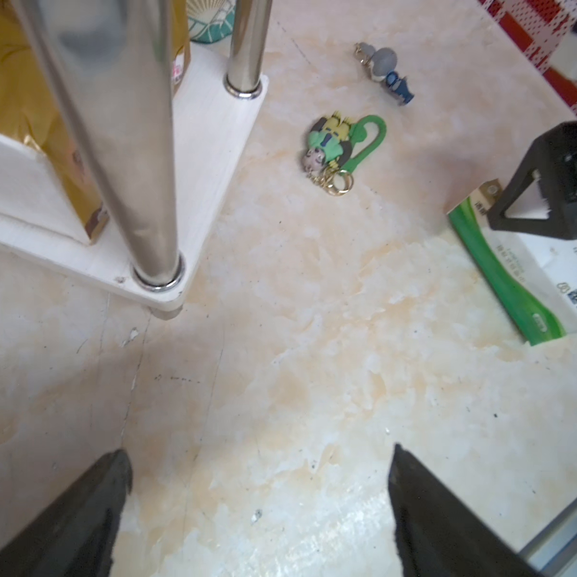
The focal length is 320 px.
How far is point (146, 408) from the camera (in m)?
0.221
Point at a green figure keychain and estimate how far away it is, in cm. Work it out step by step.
Pixel: (334, 135)
Edge pixels: (311, 127), (361, 160)
Apparent size = √((361 - 311)² + (160 - 127)²) = 60 px
Actual size ≈ 6.0 cm
Depth = focal length × actual size / apparent size = 320 × 6.0 / 60 = 32.0 cm
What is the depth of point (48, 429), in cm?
20.7
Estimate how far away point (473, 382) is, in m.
0.272
